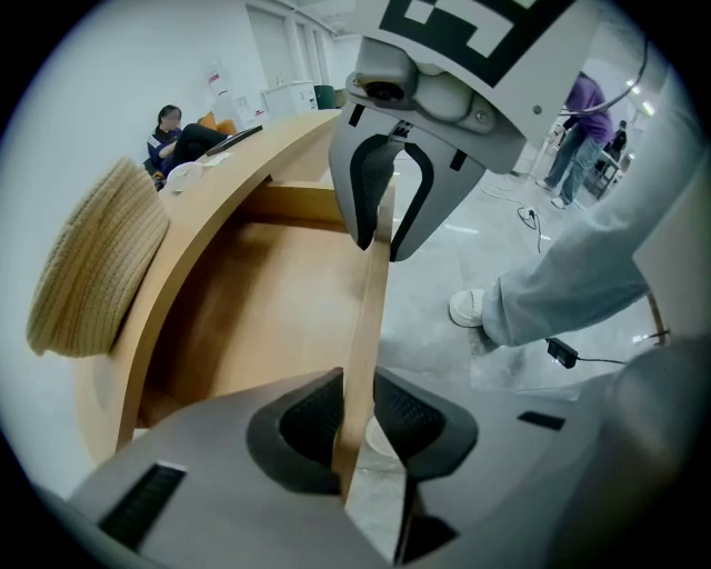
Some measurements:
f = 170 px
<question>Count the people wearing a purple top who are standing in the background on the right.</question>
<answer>There is one.</answer>
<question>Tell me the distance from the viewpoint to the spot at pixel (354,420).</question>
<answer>8.9 cm</answer>
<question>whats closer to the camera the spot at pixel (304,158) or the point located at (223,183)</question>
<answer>the point located at (223,183)</answer>
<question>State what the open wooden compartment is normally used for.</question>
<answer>It is a drawer, normally used for storing things.</answer>
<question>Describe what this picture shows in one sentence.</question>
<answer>A fisheye view shows two grey grippers with black pads at the front of an open, empty wooden drawer, with a woven beige item on top of the furniture and people in the bright room around it.</answer>
